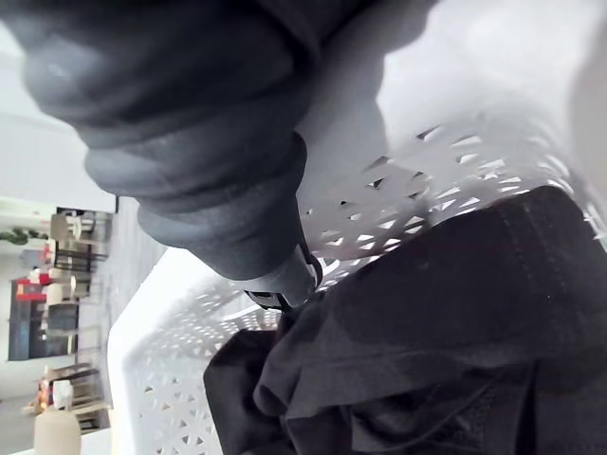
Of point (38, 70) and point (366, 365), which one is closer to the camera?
point (38, 70)

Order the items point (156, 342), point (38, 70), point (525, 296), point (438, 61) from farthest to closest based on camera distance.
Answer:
point (156, 342)
point (525, 296)
point (438, 61)
point (38, 70)

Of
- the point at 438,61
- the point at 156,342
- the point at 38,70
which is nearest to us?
the point at 38,70

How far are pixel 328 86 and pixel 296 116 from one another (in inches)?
0.52

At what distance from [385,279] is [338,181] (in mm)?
48

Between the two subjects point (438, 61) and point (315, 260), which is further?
point (315, 260)

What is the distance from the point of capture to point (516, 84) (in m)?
0.07

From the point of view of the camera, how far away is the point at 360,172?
8.4 cm

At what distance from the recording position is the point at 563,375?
82mm

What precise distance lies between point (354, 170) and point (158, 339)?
0.534 ft

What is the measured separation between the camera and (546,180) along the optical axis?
0.10 metres

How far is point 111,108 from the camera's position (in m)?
0.05

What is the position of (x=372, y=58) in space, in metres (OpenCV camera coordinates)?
(0.016, -0.040, 0.063)

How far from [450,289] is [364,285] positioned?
0.03 metres

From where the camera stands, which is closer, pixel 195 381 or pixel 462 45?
pixel 462 45

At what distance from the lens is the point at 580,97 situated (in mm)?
68

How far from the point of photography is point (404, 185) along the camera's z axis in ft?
0.31

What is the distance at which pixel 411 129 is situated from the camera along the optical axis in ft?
0.25

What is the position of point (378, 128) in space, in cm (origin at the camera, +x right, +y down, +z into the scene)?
(2.2, -2.9, 7.5)

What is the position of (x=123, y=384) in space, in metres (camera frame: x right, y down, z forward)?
(-0.107, 0.090, 0.177)

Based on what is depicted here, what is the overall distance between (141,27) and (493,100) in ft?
0.27

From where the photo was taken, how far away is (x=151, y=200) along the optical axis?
64 millimetres

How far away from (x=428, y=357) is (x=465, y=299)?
0.02 meters
